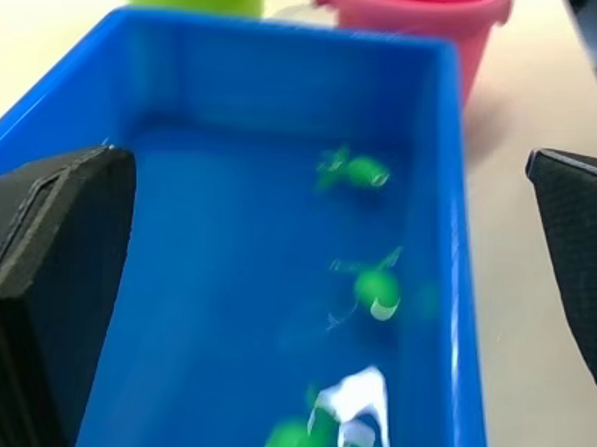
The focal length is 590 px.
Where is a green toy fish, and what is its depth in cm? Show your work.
Position in the image: (363, 171)
Endpoints: (318, 167), (384, 167)
Size in the image = 384 - 318 = 66 px
Actual size ≈ 3.7 cm
Distance = focal length · actual size / size in the image = 590 · 3.7 / 66 = 33.1 cm
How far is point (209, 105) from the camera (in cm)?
34.9
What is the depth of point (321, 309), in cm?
25.3
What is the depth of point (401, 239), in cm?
28.3
